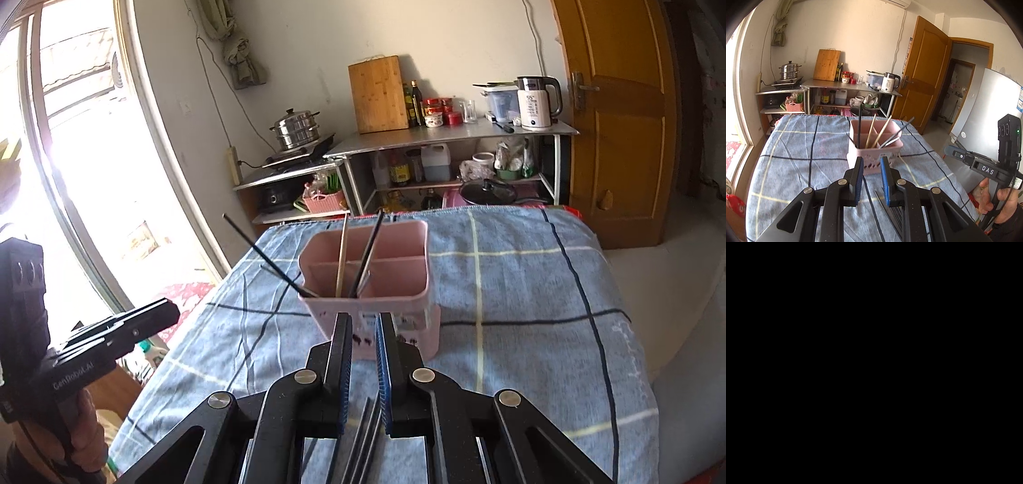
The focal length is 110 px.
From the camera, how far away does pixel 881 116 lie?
1.647 meters

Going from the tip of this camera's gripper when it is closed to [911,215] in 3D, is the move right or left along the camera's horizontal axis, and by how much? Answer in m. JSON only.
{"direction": "right", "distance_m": 0.022}

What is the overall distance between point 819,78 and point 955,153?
1638 millimetres

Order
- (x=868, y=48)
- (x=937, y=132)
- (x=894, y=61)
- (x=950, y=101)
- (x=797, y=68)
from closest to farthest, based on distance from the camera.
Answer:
(x=797, y=68) < (x=868, y=48) < (x=894, y=61) < (x=937, y=132) < (x=950, y=101)

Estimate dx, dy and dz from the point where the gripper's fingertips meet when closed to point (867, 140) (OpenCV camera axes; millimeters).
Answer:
(-15, -7, 189)

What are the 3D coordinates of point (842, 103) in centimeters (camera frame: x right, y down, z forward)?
(-44.1, -37.7, 154.8)

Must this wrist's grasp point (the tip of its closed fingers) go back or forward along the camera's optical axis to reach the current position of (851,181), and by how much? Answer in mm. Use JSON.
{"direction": "back", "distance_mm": 49}

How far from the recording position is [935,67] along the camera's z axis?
137.1 centimetres

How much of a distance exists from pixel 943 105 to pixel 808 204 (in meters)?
3.811

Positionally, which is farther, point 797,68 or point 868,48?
point 868,48

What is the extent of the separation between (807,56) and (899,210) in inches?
71.33

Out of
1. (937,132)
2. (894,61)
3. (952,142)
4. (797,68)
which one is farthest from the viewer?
(937,132)

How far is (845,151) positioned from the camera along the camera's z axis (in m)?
0.404

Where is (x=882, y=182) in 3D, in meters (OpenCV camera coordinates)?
(0.028, 0.163, 0.327)

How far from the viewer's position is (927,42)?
1.108 m

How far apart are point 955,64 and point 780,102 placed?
13.668ft

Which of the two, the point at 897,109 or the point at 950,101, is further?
the point at 950,101

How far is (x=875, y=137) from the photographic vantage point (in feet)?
1.086

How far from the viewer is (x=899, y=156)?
1.458 feet

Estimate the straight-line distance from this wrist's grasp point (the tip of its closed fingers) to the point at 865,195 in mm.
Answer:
208

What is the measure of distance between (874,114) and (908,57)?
3.083ft

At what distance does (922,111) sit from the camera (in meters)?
1.792

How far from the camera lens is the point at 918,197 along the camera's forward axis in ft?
0.206

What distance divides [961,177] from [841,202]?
1.143m

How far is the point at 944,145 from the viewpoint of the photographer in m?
2.037

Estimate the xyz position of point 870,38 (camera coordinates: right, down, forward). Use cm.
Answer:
(-3.9, -131.3, 124.7)
